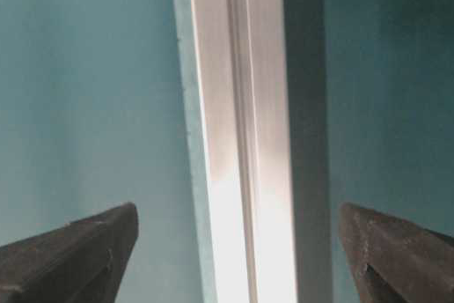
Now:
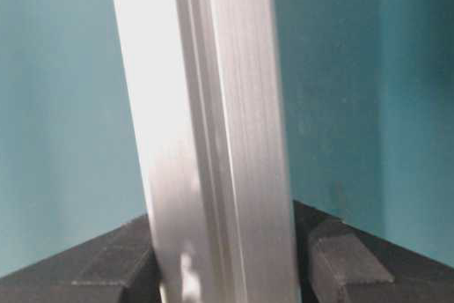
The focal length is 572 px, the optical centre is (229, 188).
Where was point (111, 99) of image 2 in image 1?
[137, 113]
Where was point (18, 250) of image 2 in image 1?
hidden
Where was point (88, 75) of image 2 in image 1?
[117, 90]
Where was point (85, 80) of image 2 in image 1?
[114, 95]
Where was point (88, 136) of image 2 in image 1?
[114, 146]
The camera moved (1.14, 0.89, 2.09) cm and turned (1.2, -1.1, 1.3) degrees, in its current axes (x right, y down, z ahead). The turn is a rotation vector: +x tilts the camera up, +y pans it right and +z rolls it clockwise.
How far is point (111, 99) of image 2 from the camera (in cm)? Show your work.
Same point in image 1: (137, 113)
Lens distortion: small
Without the rotation = (137, 113) rotated by (-1.2, 1.1, -1.3) degrees = (147, 127)
Disparity in x = 147 − 111 = 36 px
Pixels from centre = 147 − 229 = -82 px
Depth = (focal length × move right − pixels from centre × move ahead) ÷ disparity = (572 × 1.14 − (-82) × 2.09) ÷ 36 = (652.08 − (-171.38)) ÷ 36 = 823.46 ÷ 36 = 22.9 cm
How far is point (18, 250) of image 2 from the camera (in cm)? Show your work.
Same point in image 1: hidden, so can't triangulate
Estimated depth ≈ 24.8 cm
